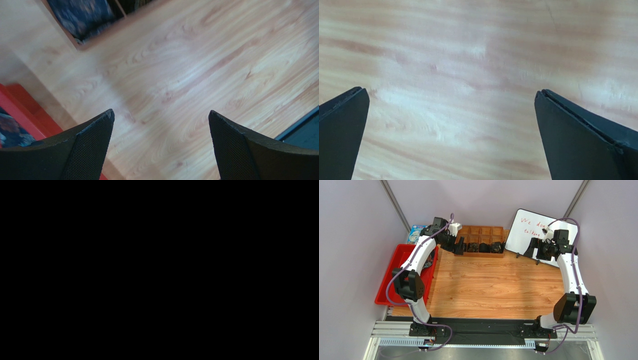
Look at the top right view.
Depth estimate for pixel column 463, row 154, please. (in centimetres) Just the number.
39.7
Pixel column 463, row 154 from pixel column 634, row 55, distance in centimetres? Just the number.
23.1
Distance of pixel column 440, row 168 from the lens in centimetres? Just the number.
41.4
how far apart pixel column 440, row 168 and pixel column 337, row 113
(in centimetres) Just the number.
32.1
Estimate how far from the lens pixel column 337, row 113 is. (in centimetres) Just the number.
10.9
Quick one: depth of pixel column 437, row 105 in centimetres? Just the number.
39.3
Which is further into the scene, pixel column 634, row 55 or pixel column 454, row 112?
pixel column 454, row 112
